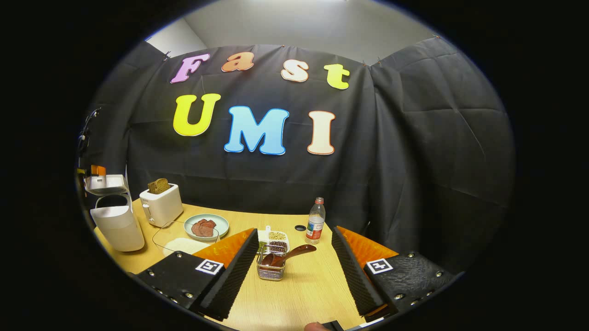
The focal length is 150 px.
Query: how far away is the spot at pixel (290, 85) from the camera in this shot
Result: 86.8 centimetres
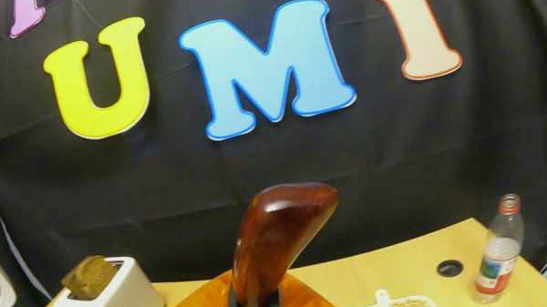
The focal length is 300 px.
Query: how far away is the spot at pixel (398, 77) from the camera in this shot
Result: 68.0 centimetres
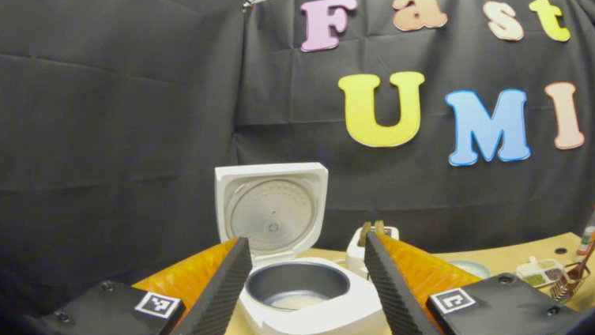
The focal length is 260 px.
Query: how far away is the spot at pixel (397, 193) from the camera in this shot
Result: 95.8 centimetres
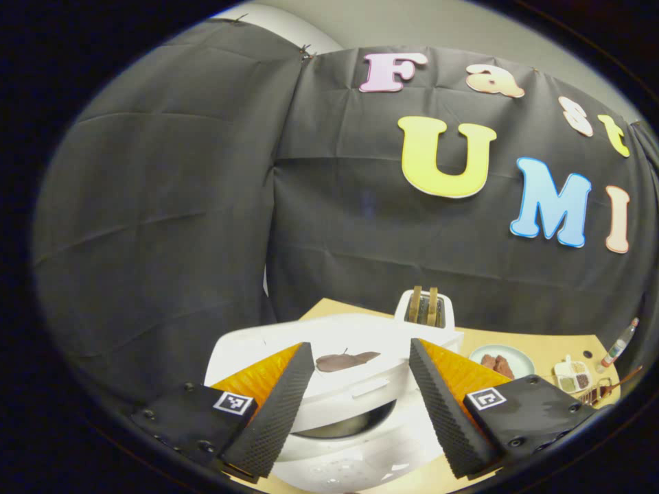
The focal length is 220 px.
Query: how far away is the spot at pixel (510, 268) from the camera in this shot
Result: 57.9 centimetres
